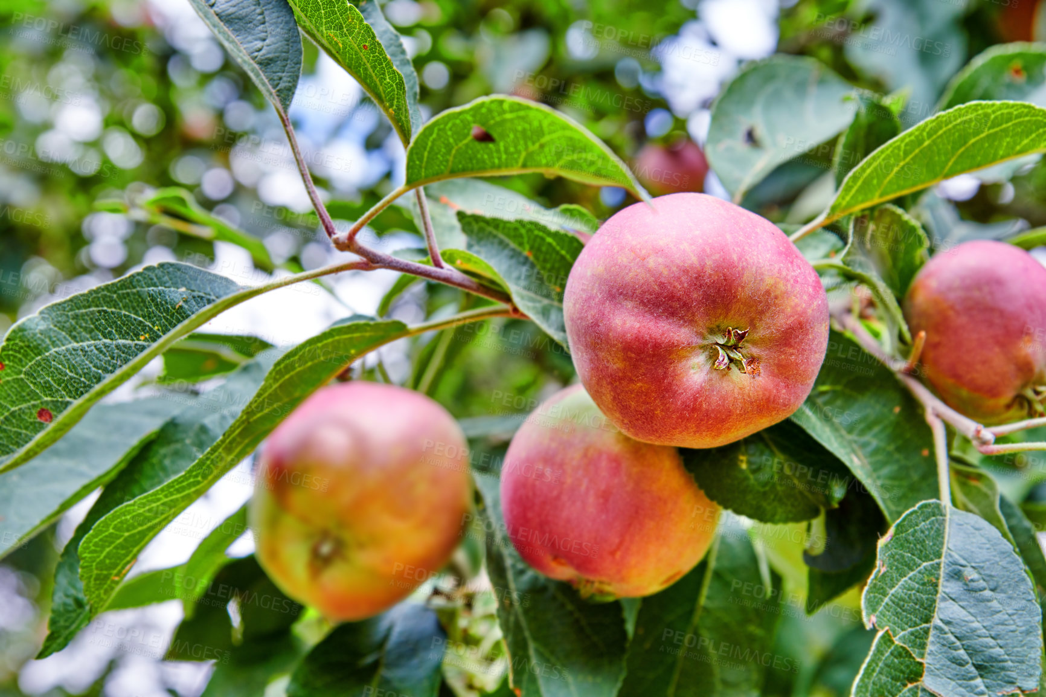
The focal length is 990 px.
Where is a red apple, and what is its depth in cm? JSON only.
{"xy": [694, 321], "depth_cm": 25.1}
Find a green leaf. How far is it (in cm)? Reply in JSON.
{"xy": [227, 450], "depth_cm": 30.3}
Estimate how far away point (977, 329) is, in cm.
30.6
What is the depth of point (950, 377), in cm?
31.0
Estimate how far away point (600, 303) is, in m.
0.256
